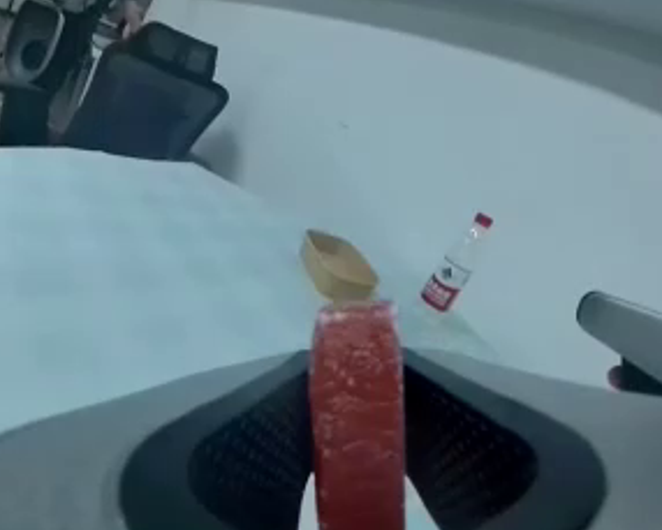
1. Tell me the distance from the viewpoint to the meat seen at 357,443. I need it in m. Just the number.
0.096
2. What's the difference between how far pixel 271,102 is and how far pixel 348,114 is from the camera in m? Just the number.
0.260
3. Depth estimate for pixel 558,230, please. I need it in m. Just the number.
0.640
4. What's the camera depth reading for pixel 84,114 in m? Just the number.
1.042
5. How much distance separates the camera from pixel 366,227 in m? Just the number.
0.972
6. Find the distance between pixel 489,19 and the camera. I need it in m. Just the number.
0.708
